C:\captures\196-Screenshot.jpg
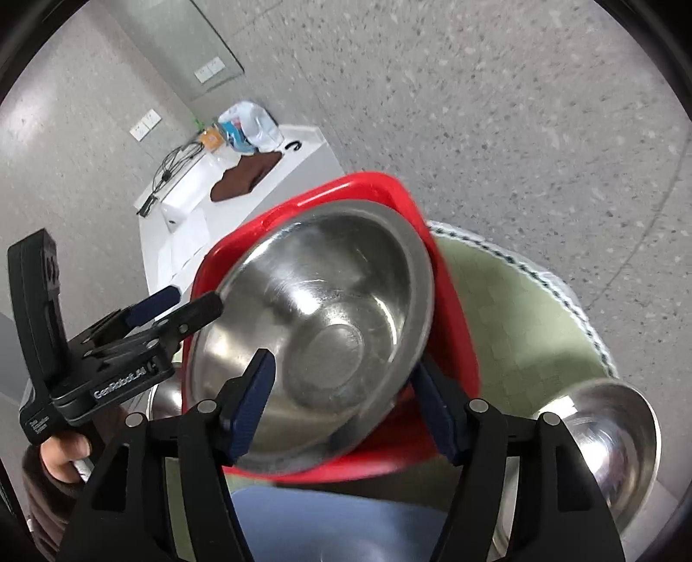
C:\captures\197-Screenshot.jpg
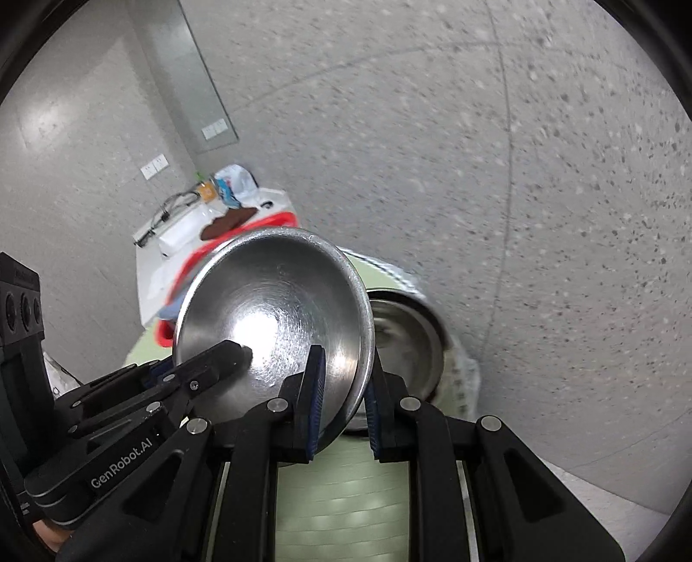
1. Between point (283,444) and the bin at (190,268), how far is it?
405 mm.
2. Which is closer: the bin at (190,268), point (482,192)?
Point (482,192).
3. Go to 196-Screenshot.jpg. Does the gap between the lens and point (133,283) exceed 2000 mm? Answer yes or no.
No.
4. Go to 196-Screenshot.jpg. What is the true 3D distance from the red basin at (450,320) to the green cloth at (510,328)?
96 mm.
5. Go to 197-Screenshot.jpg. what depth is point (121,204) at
1150 mm.
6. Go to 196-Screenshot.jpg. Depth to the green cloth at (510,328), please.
176 mm.
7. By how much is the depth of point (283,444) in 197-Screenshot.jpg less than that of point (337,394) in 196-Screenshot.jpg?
93 mm.
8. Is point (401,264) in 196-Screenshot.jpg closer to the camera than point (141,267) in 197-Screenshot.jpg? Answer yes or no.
Yes.
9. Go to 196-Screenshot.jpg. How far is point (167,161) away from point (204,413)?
1550 mm.
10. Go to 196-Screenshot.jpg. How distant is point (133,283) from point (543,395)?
1873 mm.
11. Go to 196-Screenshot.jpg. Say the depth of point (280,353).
189 mm.
